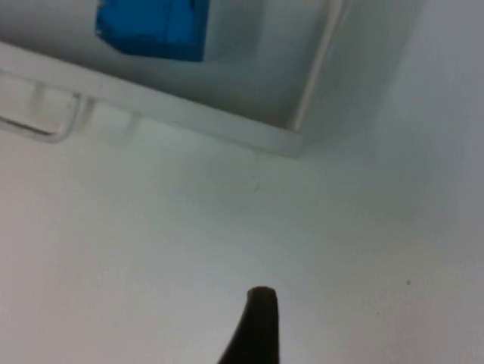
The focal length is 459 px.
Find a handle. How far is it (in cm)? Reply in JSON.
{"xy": [53, 137], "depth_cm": 29.7}
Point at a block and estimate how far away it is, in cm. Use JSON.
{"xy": [151, 28], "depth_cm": 24.1}
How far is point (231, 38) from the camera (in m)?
0.295
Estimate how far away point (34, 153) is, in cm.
29.7
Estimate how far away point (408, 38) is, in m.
0.295
